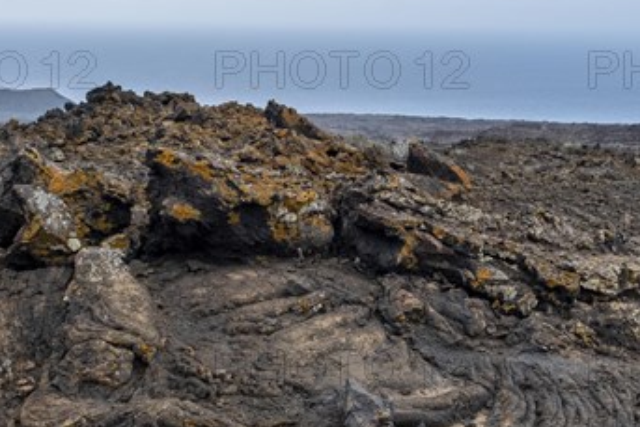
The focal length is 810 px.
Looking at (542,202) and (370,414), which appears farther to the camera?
(542,202)

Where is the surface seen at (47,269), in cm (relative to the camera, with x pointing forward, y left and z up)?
(850, 276, -58)

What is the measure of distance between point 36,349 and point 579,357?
204 inches

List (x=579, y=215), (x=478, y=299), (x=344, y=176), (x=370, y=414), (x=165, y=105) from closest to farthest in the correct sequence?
(x=370, y=414)
(x=478, y=299)
(x=344, y=176)
(x=579, y=215)
(x=165, y=105)

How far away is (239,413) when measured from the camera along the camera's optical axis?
6.92 metres

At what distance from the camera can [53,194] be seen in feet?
29.2

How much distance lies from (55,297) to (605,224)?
10.2 m

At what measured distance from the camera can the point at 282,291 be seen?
27.5 ft

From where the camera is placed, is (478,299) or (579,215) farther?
(579,215)

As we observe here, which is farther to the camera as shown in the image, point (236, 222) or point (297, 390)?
point (236, 222)

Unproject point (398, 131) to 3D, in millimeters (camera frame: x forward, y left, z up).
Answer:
(52664, -5128, 5315)

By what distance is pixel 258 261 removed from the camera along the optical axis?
28.9ft

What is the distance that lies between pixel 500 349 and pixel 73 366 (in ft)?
13.0

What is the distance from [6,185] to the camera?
9.30 meters

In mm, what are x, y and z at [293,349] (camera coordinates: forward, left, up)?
(7608, 244, -1289)

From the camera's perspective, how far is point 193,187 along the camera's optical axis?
344 inches

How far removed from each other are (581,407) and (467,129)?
4965 centimetres

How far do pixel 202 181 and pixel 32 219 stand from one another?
1.72 meters

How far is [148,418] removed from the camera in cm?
672

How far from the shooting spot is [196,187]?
8712 mm

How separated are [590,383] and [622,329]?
1.07 metres

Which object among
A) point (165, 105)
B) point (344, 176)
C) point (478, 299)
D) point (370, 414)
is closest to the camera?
point (370, 414)

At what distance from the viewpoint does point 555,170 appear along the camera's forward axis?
20.7 metres
